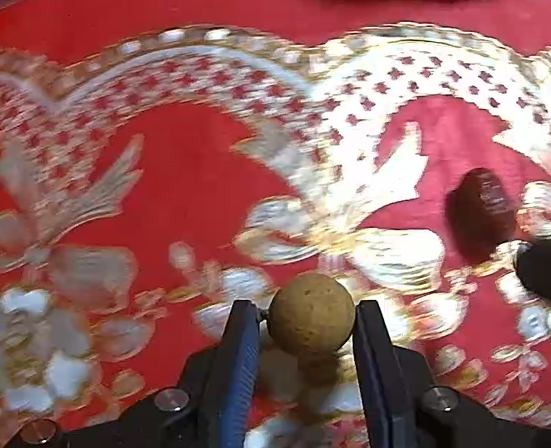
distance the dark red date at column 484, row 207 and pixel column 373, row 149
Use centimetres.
roughly 4.7 centimetres
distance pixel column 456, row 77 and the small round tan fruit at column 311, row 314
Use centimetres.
roughly 12.9 centimetres
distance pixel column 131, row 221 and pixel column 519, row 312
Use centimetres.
roughly 14.3 centimetres
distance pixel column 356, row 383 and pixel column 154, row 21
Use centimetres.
roughly 17.0 centimetres
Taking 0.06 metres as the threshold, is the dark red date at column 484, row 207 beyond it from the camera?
yes
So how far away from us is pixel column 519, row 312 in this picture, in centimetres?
roughly 14.2 centimetres
